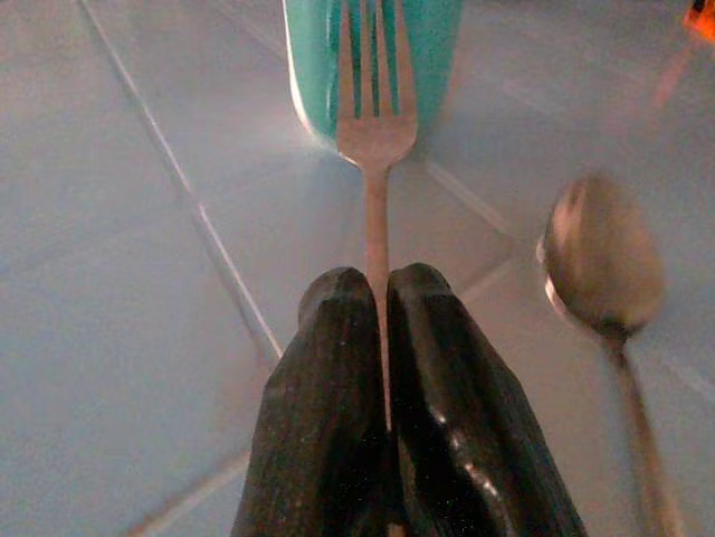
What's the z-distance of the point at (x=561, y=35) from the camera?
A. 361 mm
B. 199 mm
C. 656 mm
A

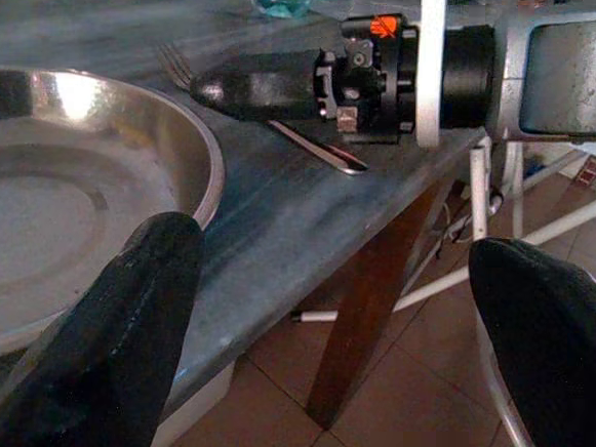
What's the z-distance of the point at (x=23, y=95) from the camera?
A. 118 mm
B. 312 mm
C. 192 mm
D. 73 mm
C

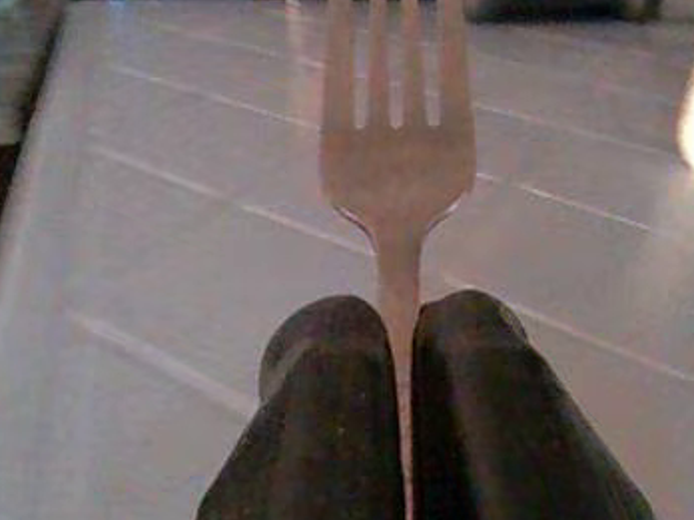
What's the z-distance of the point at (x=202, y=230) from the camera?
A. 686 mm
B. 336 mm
B

